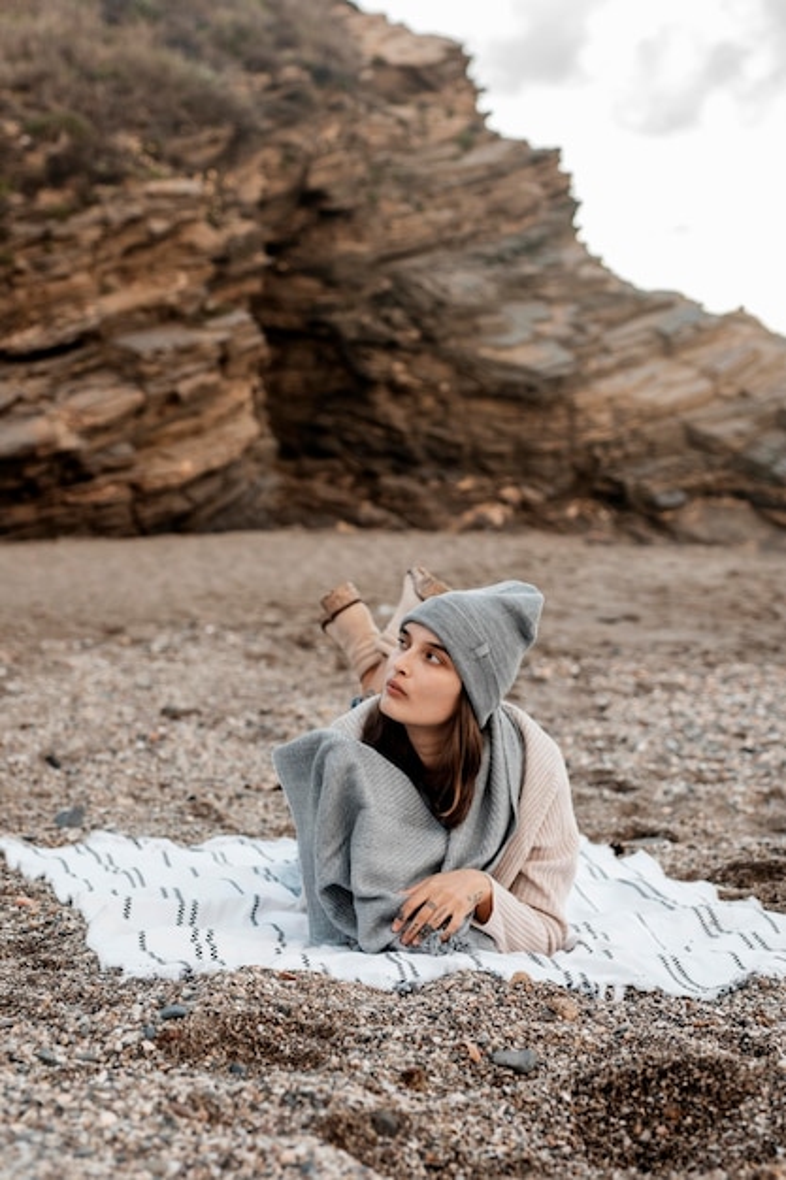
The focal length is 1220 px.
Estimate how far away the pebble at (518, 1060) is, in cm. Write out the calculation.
Edges: (491, 1062), (539, 1061)
Real size ≈ 11.6 cm
Apparent size = √((539 − 491)² + (1062 − 1061)²) = 48 px
Depth = focal length × real size / apparent size = 1220 × 11.6 / 48 = 294.8 cm
